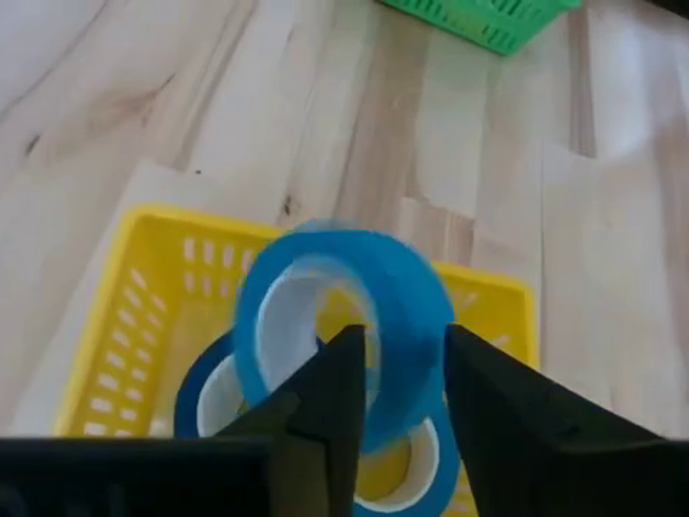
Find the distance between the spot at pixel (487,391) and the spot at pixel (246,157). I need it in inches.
7.6 in

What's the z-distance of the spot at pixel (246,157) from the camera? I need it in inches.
9.5 in

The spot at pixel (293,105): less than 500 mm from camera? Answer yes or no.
yes

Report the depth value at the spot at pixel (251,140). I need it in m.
0.245 m

